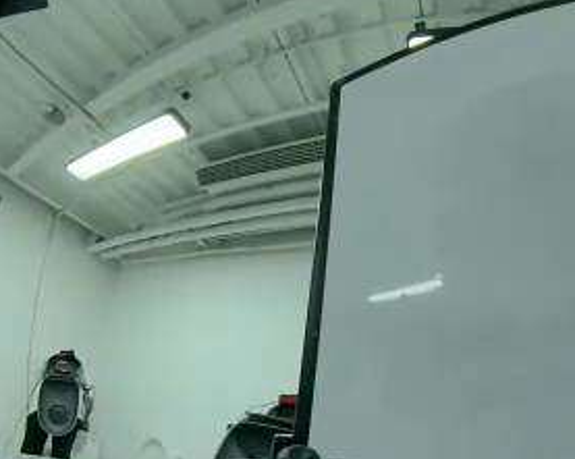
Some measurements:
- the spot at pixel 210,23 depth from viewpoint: 154.8 centimetres
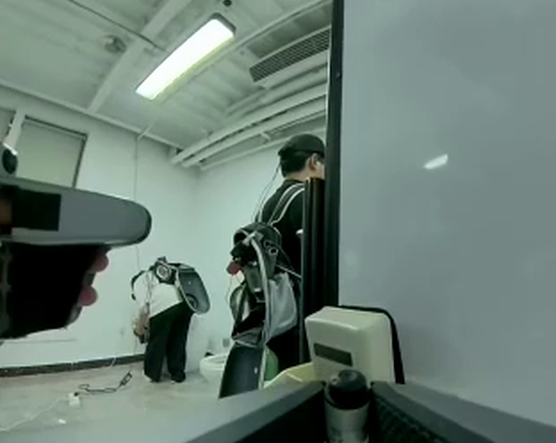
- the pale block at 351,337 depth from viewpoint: 13.0 centimetres
